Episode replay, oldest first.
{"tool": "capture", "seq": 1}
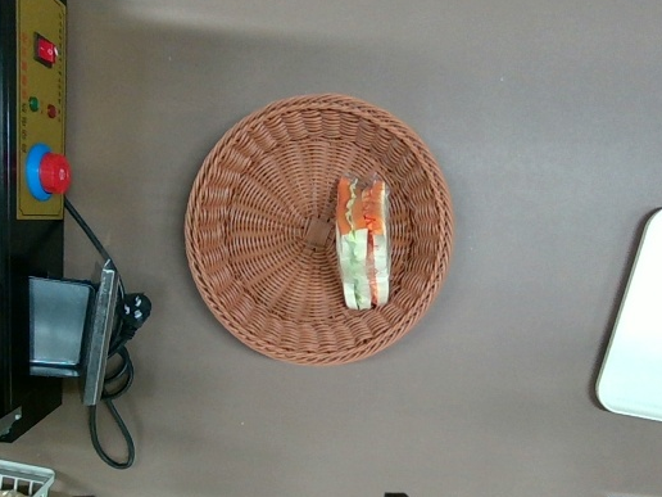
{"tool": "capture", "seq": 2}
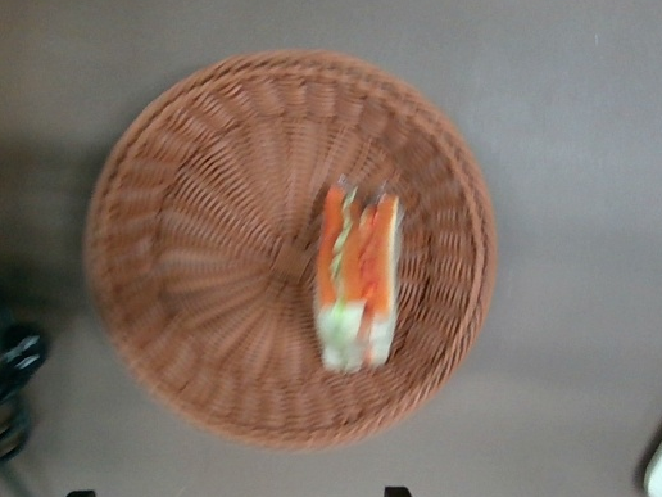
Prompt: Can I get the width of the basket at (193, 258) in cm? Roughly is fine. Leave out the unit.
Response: 29

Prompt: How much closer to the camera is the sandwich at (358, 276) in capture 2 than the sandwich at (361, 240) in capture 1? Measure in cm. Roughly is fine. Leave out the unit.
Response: 16

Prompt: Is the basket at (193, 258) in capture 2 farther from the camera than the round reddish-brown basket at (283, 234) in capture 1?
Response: No

